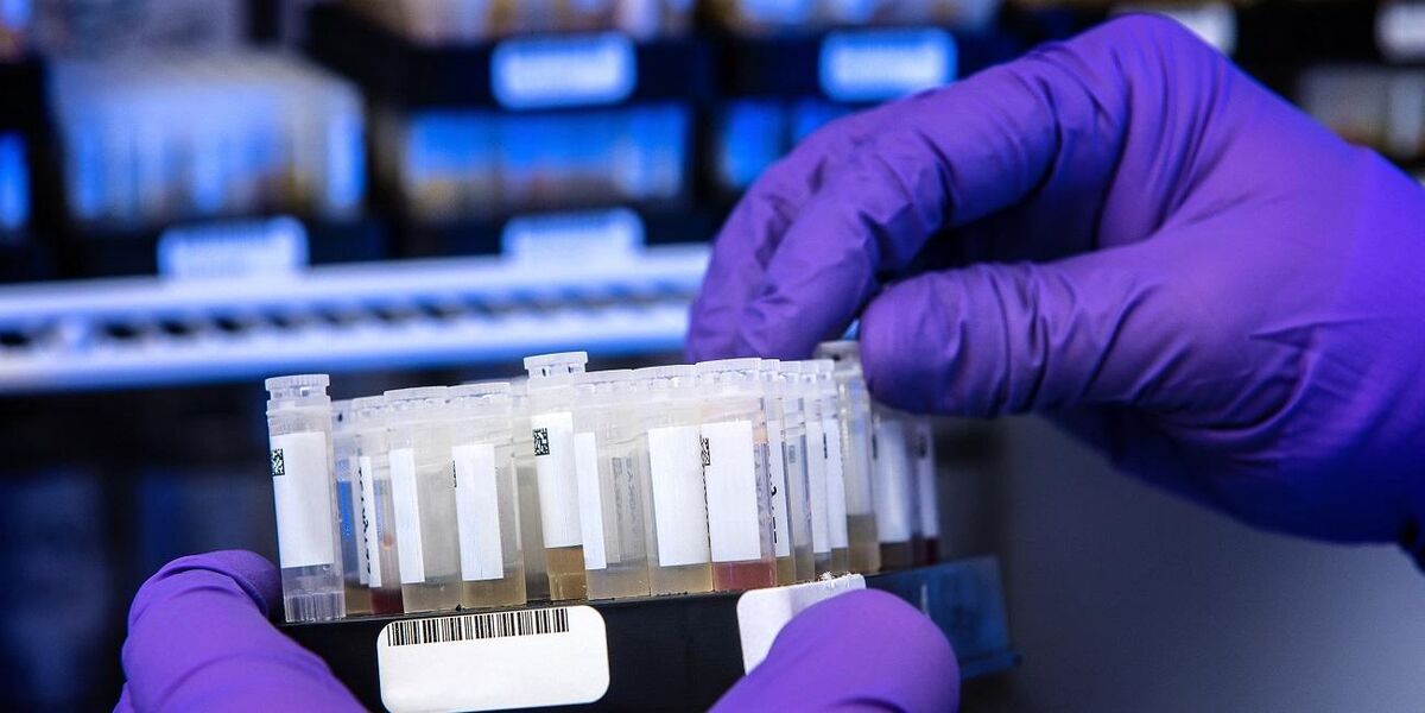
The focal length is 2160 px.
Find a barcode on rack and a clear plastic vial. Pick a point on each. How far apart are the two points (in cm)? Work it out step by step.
Barcode on rack: at (477, 626), depth ≈ 30.9 cm
Clear plastic vial: at (304, 497), depth ≈ 32.7 cm
Difference across the image ≈ 3.3 cm
Depth difference = 32.7 − 30.9 = 1.8 cm
Straight-line distance = √(difference across the image² + depth difference²) = √(3.3² + 1.8²) = 3.8 cm
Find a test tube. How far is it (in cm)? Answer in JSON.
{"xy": [556, 466], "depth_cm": 32.5}
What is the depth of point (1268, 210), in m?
0.397
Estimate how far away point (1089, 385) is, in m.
0.396
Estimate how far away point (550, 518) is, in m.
0.324
